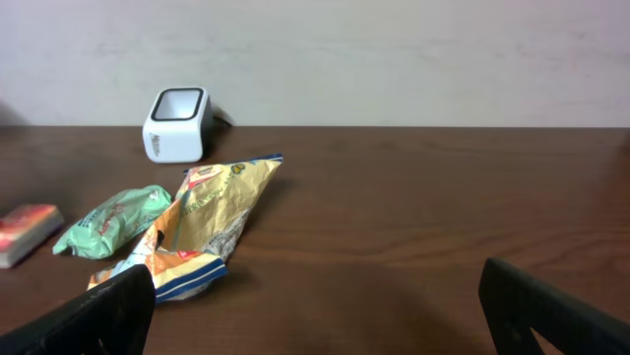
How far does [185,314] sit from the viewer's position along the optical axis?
272 millimetres

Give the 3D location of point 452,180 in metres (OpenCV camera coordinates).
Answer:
(0.191, 0.006, 0.433)

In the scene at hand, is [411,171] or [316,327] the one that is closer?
[316,327]

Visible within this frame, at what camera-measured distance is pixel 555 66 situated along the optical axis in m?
0.536

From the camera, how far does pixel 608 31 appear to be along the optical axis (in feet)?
1.660

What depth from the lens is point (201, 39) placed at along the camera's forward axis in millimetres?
547

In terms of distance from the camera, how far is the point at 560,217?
1.191 feet

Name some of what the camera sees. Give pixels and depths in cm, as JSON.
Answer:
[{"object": "scanner", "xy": [178, 122], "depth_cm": 47.5}, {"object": "teal packet", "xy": [113, 219], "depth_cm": 32.9}, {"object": "snack bag", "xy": [212, 222], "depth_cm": 33.6}, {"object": "orange packet", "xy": [29, 232], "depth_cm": 32.5}]

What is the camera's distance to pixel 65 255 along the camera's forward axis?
1.098 feet

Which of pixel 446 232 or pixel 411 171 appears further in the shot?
pixel 411 171

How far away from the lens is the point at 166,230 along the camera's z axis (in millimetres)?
289

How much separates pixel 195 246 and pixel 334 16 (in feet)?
1.353

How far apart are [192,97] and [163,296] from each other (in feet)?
1.186

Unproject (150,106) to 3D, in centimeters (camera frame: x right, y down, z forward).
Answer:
(-31.4, -13.6, 61.6)

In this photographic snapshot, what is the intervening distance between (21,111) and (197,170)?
55.8cm

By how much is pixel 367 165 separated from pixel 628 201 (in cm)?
31.8

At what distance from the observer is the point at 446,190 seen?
415mm
